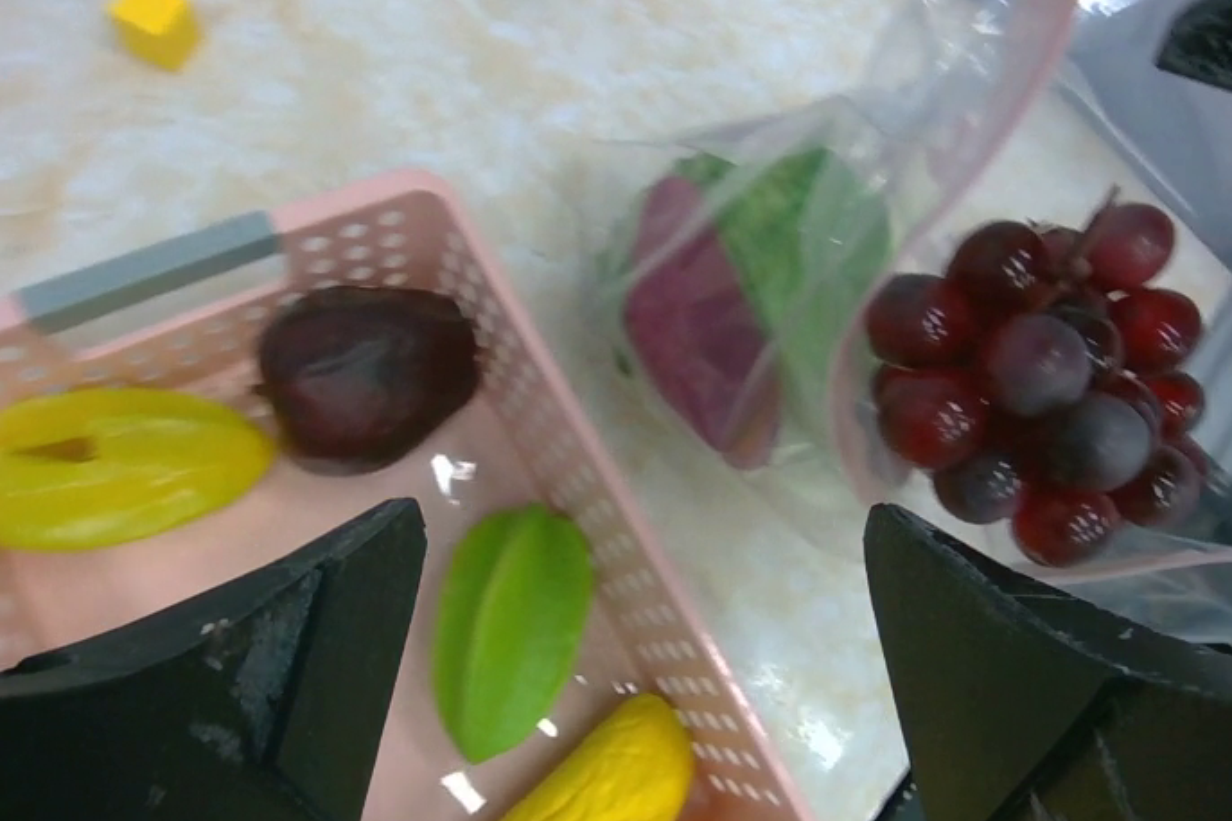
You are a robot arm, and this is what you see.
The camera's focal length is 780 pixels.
**If the aim is to nudge the green pod so it ends up nearer the yellow star-shaped fruit at column 106, row 466, should the gripper contact the green pod on its right or left side from the camera's perspective?**
Right

**With scissors working down from the picture's top, which of the yellow star-shaped fruit at column 106, row 466 or the green pod do they reach first?**
The yellow star-shaped fruit

**Would it be false to say the yellow star-shaped fruit at column 106, row 466 is to the left of the magenta sweet potato from the camera's view?**
No

**Cropping away the lower part of the picture bit by bit, which of the magenta sweet potato or the yellow star-shaped fruit at column 106, row 466 is the last to remain?**
The magenta sweet potato

